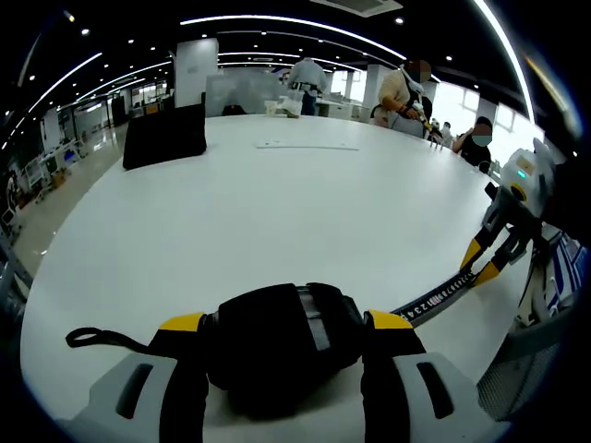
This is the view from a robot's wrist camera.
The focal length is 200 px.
**Question:** Is the point at (319,74) farther from the camera than the tape measure case at pixel (277,349), or is it the other way around?
**Answer:** the point at (319,74)

**Question:** What is the depth value of the point at (340,150)? No need to be exact.
**Answer:** 51 centimeters

**Question:** depth from camera for the point at (355,209)
No need to be exact.
**Answer:** 28 centimeters

**Question:** Tell me the distance between the camera and the point at (259,81). No need to be exact.
**Answer:** 91 centimeters

**Question:** Could you figure out which of the point at (390,258) and the point at (141,197) is farther away?
**Answer:** the point at (141,197)

**Question:** Work out how far the point at (186,197) is from the camera's viewpoint. No need to be exact.
**Answer:** 27 centimeters

**Question:** Distance, the point at (259,81) to the tape measure case at pixel (277,349)? No need to be exact.
**Answer:** 123 centimeters

